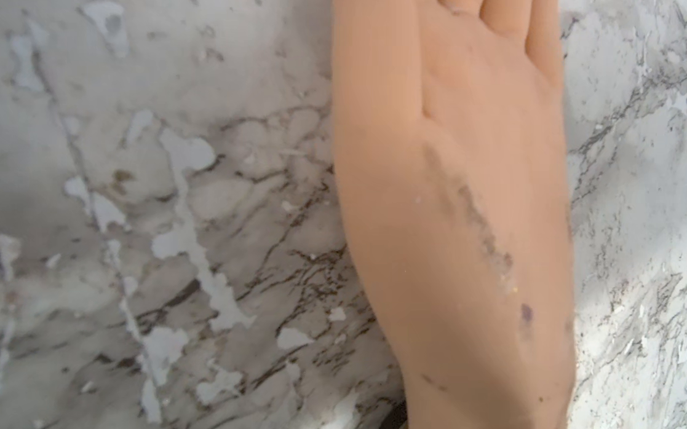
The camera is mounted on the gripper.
In this image, the depth of the spot at column 32, row 119 is roughly 84 mm.
The distance between the camera and the spot at column 416, row 82 comes out to 90 mm.
Along the camera's viewing axis, the spot at column 250, row 257 is 104 mm out.
